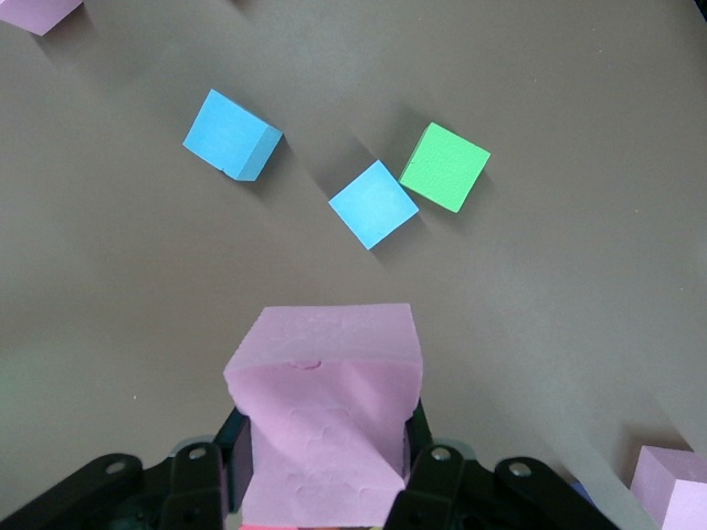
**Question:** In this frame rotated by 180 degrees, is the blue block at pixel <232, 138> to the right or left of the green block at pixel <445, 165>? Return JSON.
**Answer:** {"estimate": "right"}

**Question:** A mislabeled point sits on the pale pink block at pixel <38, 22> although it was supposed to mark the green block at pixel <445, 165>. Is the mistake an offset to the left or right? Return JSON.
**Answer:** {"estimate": "left"}

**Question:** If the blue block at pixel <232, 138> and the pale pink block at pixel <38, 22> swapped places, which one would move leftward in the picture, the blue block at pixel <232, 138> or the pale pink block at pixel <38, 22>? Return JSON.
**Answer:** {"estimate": "the blue block"}

